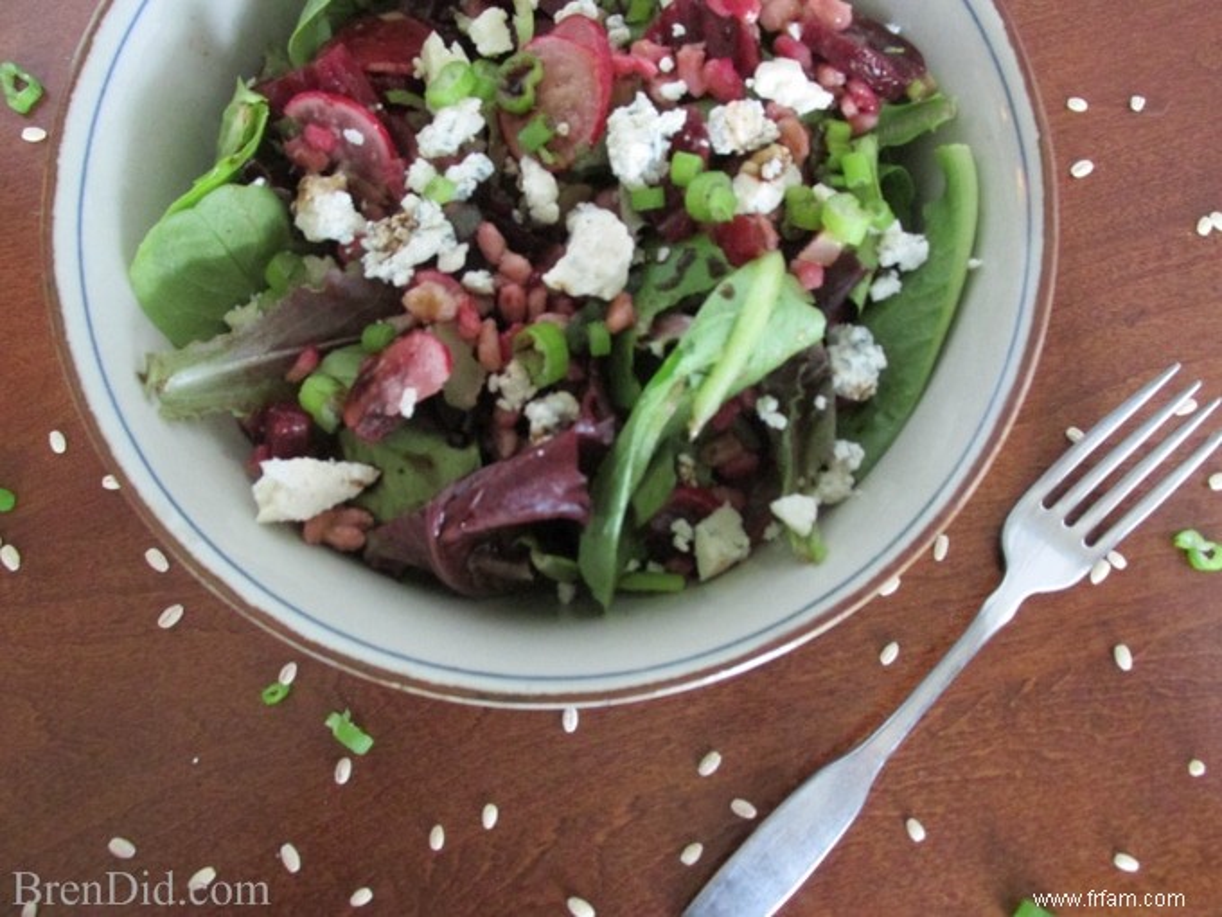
[request] Please determine how far apart the crumbled blue cheese near (306, 486) and the spinach leaf near (681, 391) are. Use cm.
[reply] 7.8
[request] What does the crumbled blue cheese near (306, 486) measure across (cm)?
[reply] 1.2
